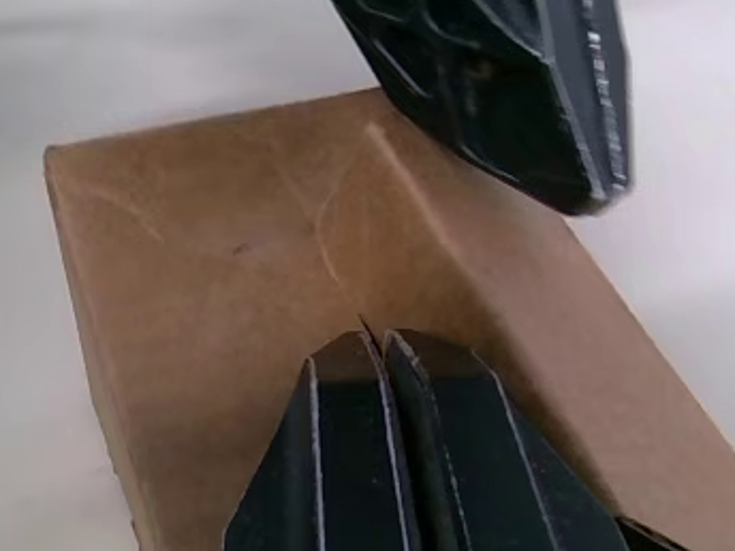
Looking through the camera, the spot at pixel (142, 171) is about 11.9 centimetres away.
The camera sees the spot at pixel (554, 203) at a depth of 11.0 centimetres.
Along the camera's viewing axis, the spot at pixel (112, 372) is 10.4 centimetres out.
